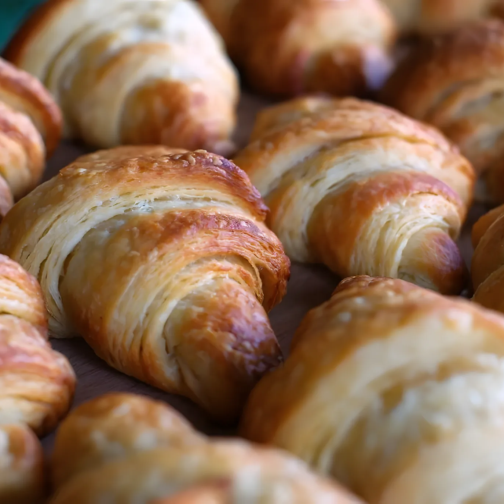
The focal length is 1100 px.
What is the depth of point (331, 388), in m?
0.271
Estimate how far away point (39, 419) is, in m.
0.291
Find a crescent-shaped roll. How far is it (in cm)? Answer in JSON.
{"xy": [157, 268], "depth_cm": 31.1}
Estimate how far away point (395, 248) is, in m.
0.349
